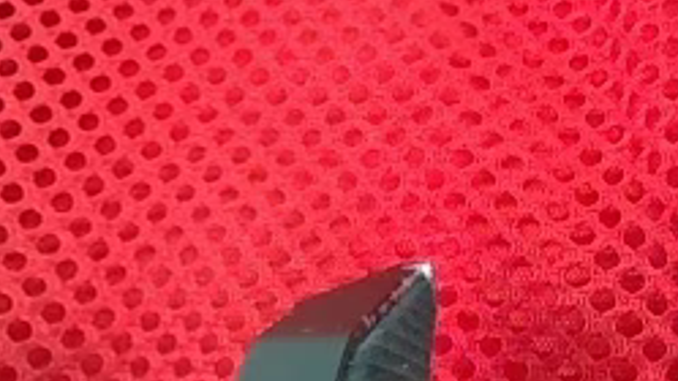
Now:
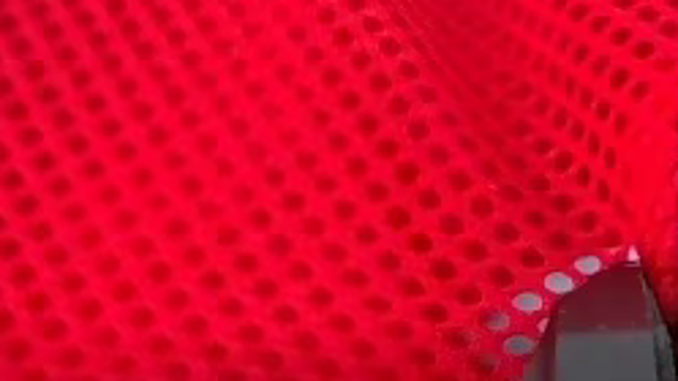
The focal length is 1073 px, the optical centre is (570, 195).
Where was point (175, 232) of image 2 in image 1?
moved
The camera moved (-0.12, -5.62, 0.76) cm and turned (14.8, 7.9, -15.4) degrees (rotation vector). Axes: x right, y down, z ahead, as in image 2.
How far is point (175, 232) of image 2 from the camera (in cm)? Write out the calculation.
Same point in image 1: it moved, so can't triangulate
Depth: about 11.1 cm
